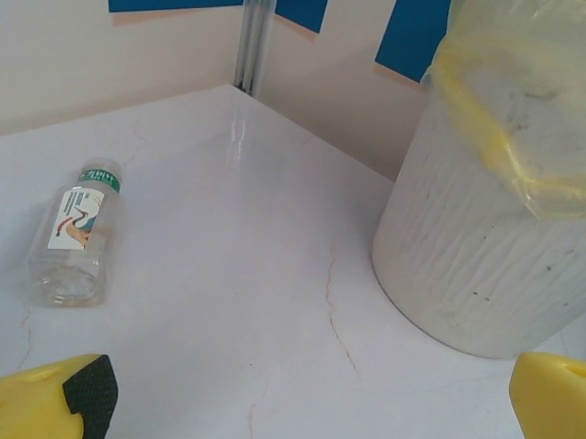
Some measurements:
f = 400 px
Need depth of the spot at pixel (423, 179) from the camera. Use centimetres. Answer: About 35.1 centimetres
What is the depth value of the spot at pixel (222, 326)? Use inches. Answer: About 13.9 inches
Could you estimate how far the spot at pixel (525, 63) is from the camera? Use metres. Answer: About 0.247 metres
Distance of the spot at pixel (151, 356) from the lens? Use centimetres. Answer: About 31.8 centimetres
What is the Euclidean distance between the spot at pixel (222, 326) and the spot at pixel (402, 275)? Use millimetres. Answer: About 183 millimetres
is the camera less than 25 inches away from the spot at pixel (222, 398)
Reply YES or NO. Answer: YES
